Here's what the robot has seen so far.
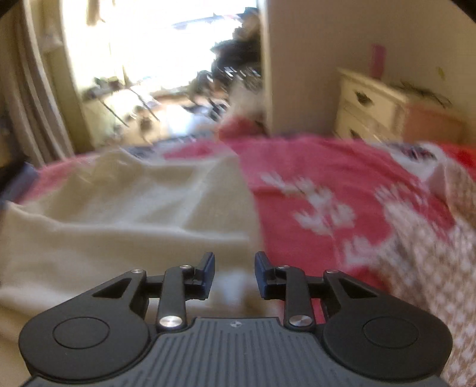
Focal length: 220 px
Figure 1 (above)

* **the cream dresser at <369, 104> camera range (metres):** 0.72
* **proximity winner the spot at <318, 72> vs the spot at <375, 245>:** spot at <375, 245>
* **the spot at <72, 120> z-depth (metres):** 1.42
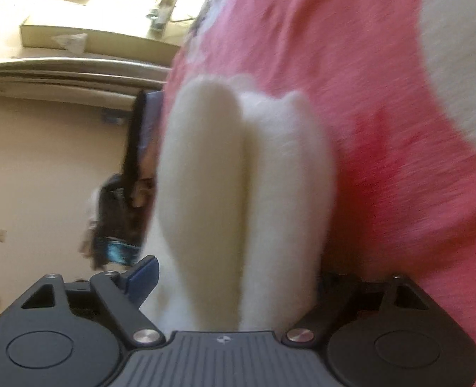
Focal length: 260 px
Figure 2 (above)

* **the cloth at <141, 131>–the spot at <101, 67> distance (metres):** 1.38
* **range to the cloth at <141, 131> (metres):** 0.58
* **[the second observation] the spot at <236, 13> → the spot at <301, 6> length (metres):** 0.16
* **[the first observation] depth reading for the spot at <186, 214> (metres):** 0.21
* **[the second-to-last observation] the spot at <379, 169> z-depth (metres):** 0.29
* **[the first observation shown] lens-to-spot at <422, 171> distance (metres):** 0.28
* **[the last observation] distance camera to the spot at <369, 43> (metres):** 0.11
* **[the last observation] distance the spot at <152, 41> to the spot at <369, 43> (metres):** 2.10
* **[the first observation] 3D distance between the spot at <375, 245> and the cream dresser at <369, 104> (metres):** 0.80
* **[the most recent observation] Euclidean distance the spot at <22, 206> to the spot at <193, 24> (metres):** 1.65
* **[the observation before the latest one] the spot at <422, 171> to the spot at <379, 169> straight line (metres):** 0.10
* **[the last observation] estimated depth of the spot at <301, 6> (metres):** 0.17
